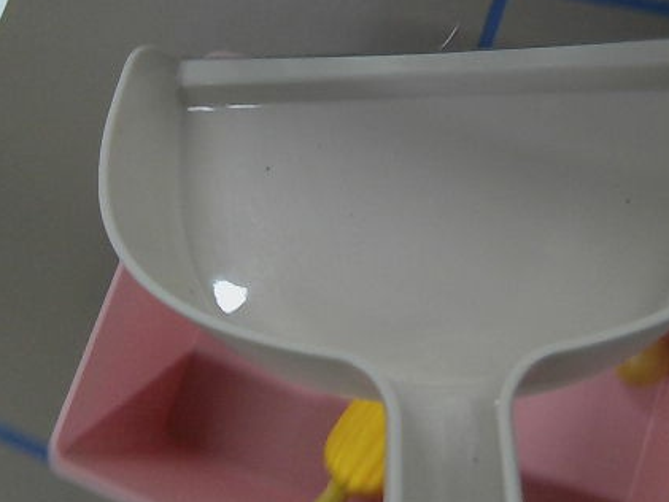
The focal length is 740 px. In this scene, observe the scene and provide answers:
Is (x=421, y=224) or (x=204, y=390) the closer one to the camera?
(x=421, y=224)

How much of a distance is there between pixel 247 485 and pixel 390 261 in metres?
0.27

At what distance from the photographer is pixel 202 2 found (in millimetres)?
569

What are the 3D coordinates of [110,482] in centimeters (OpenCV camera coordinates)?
(-12.1, 12.6, 42.0)

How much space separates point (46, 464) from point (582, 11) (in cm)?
47.8

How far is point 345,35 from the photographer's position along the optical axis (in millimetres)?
530

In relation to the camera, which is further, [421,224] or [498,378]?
[421,224]

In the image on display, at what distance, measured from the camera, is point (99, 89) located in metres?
0.58

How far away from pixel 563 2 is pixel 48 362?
1.436ft

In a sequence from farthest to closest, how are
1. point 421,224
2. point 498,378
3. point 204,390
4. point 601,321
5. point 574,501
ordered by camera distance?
point 204,390 > point 574,501 > point 421,224 > point 601,321 > point 498,378

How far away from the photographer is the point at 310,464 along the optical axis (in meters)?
0.47

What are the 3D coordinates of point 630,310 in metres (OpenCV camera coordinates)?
(0.094, 0.019, 0.228)

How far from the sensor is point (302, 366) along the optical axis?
0.17m

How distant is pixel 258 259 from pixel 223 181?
0.04 meters

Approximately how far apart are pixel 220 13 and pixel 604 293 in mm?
418

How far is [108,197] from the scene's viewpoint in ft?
0.75

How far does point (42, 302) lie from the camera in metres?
0.56

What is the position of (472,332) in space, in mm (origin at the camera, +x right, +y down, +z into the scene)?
(45, 26, 236)

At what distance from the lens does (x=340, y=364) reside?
6.41 inches

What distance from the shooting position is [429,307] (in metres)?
0.24

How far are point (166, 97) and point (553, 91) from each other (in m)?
0.15

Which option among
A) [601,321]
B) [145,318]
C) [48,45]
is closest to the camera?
[601,321]

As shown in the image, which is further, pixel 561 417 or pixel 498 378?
pixel 561 417
